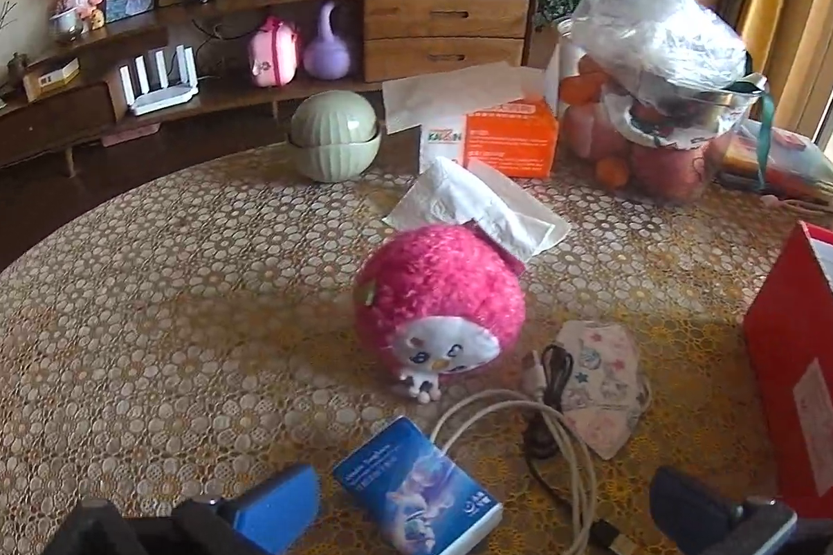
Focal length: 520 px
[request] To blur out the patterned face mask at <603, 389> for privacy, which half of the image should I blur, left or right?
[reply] right
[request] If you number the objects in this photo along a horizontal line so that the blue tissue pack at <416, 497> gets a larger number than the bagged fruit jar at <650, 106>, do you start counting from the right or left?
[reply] right
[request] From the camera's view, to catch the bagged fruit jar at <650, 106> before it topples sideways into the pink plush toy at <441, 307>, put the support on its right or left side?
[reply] left
